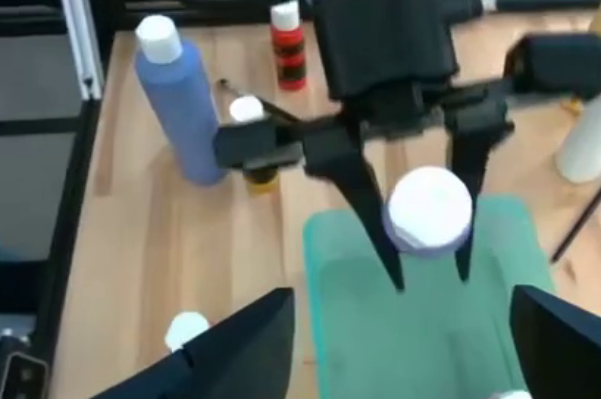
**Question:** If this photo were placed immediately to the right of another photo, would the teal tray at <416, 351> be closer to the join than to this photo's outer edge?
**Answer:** no

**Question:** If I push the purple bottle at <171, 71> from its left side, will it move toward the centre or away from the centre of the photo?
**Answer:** toward the centre

